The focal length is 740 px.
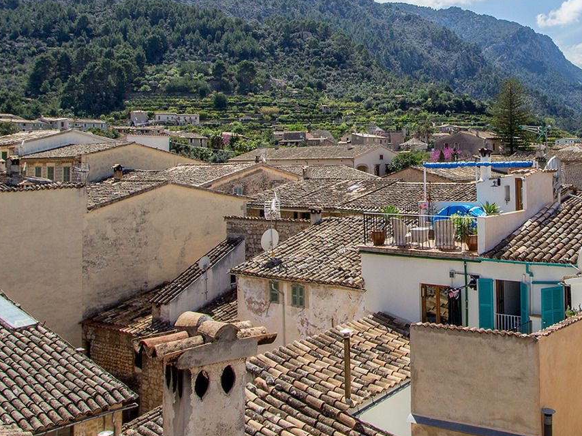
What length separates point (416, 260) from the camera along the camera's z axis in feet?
52.1

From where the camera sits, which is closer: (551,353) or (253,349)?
(253,349)

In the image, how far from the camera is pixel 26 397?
15.3 m

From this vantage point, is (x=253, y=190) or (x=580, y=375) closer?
(x=580, y=375)

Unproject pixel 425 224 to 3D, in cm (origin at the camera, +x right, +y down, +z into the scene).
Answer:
(316, 16, 1706)

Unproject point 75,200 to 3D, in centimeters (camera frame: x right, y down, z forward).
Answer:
(-633, -66, 2419)

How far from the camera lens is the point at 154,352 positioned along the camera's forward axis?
5.81m

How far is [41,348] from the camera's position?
57.1 feet

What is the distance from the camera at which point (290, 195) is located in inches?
1467

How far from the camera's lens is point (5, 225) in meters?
22.9

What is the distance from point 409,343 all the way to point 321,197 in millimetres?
20553

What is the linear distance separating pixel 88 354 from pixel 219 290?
4.32 m

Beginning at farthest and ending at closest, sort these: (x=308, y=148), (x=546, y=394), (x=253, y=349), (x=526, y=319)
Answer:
1. (x=308, y=148)
2. (x=526, y=319)
3. (x=546, y=394)
4. (x=253, y=349)

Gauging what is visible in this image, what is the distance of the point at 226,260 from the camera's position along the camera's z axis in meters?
24.6

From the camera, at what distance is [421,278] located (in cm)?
1590

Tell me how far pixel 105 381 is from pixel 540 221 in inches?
373

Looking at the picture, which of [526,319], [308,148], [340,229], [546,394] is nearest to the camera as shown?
[546,394]

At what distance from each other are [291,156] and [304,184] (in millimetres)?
26122

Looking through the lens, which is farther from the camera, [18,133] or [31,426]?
[18,133]

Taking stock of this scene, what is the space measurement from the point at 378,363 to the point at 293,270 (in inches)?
229

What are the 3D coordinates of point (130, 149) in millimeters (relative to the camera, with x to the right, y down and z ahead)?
(-9974, -4597, 49993)

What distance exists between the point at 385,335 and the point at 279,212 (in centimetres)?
1770

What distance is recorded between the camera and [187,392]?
5.61m
